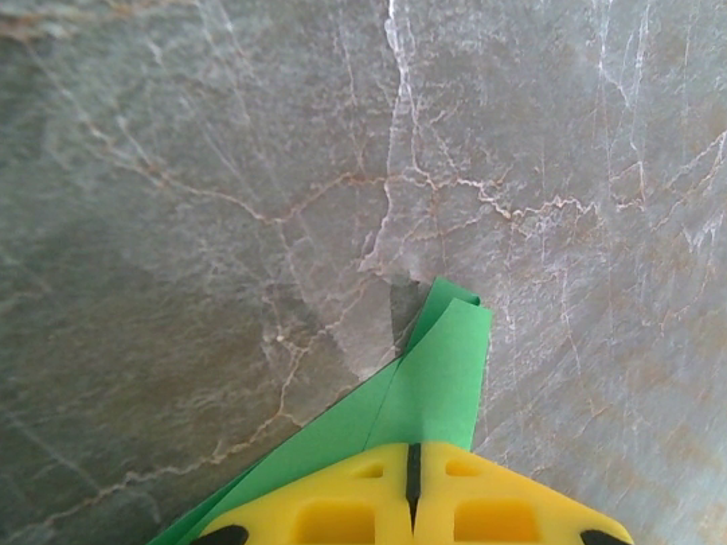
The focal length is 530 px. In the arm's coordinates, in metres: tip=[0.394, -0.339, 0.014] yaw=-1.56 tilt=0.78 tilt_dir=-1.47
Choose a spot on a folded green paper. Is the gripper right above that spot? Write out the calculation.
Folded green paper: at (438, 380)
Going straight down, the gripper lands at: (404, 463)
Gap right in the image ≈ 0.007 m
Gap up in the image ≈ 0.016 m
Image right, in the arm's axes = (cos(yaw), sin(yaw)) = (cos(-1.56), sin(-1.56)) = (0.011, -1.000)
Image up, in the arm's axes = (-sin(yaw), cos(yaw)) = (1.000, 0.011)
Move = gap right * image right + gap up * image up = 0.007 * (0.011, -1.000) + 0.016 * (1.000, 0.011) = (0.016, -0.007) m
Goal = tip + move = (0.394, -0.339) + (0.016, -0.007) = (0.410, -0.346) m
Distance to move = sqrt(0.016^2 + (-0.007)^2) = 0.017 m
Lined up (within 0.02 m)? 0.017 < 0.02, so yes
